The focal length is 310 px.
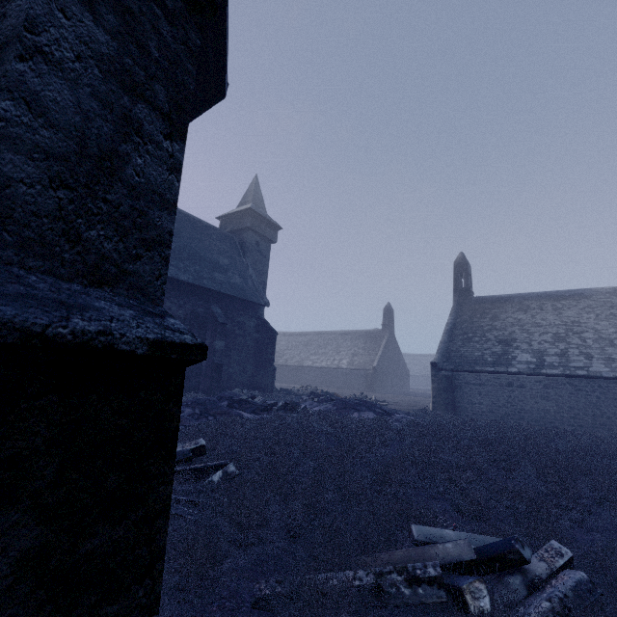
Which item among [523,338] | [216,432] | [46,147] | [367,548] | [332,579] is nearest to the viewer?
[46,147]

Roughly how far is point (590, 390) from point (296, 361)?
3624cm

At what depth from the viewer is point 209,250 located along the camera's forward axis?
74.9ft

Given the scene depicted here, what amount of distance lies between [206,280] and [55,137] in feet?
66.0

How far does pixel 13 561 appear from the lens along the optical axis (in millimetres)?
685

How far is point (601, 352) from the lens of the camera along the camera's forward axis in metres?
17.0

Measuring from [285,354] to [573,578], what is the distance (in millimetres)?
48946

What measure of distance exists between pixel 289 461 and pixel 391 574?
380 cm

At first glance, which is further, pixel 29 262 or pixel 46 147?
pixel 46 147

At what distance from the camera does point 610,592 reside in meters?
2.92

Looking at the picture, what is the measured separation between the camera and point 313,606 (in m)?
2.56

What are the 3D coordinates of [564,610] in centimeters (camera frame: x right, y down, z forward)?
(205, 242, 247)

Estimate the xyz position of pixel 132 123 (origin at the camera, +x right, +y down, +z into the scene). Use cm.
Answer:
(-66, -70, 117)

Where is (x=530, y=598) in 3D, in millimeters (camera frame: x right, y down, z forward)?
(1882, 2454, 2613)

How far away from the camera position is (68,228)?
36.6 inches

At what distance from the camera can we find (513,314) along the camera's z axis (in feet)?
72.8

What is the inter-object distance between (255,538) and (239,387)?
1884 centimetres

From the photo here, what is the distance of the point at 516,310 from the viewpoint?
22.5 m

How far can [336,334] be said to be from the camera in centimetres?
5097

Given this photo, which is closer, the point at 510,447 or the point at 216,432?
the point at 216,432

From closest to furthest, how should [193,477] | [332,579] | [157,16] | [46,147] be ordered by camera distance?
1. [46,147]
2. [157,16]
3. [332,579]
4. [193,477]

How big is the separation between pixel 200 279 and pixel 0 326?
2007 centimetres

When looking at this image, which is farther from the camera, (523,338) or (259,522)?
(523,338)
